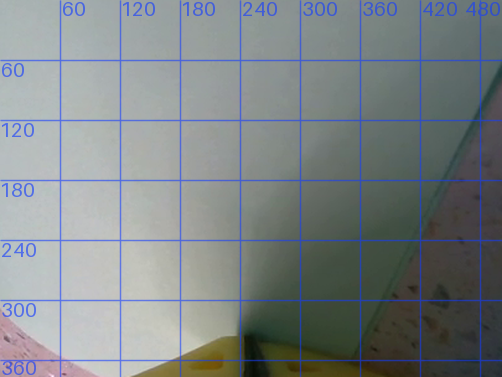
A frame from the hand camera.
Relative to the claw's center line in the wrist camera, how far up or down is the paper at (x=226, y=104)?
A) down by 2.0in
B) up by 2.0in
B
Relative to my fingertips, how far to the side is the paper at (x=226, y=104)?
Left by 0.2in
